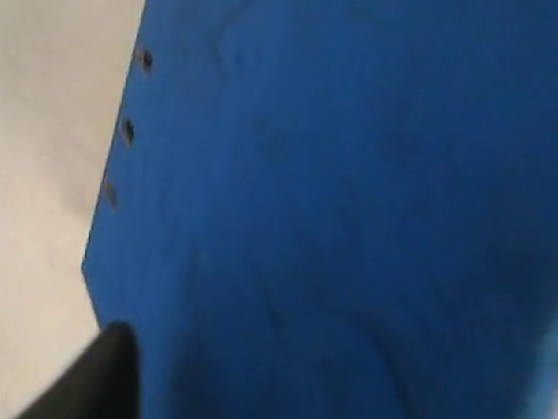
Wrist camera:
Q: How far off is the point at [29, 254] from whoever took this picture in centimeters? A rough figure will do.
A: 25
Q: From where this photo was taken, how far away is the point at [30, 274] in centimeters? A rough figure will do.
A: 25
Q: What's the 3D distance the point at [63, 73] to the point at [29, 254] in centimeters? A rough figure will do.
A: 7
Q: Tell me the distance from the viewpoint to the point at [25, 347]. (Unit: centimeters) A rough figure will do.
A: 26
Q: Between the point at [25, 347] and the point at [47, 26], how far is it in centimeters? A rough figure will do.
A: 12
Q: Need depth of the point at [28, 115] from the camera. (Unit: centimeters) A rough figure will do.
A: 25
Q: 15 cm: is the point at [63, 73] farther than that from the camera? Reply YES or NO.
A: YES
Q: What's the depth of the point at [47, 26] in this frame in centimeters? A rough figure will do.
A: 23
